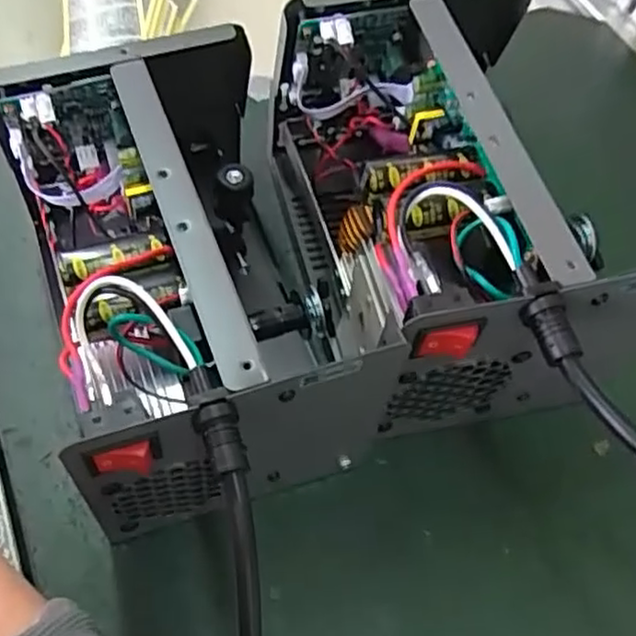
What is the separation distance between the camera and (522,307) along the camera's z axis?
1.046 ft

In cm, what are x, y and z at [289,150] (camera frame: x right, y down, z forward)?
(-2.5, -12.3, 53.5)

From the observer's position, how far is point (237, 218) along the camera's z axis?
0.451 meters

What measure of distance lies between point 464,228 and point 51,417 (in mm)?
264

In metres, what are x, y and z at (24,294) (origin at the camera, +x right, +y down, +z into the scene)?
(-0.209, -0.016, 0.470)

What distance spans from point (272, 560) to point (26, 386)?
19.2 cm

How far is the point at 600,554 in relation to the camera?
0.411 meters

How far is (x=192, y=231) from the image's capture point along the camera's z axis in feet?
1.047

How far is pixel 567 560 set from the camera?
40.7 centimetres

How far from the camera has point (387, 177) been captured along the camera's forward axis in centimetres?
37.7

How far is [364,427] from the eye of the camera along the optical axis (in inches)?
15.43

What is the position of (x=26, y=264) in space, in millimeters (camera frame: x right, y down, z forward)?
(-213, -37, 483)

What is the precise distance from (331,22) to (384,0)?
32 mm

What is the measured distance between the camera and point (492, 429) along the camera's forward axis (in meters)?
0.433

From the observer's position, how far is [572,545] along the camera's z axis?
41.1cm
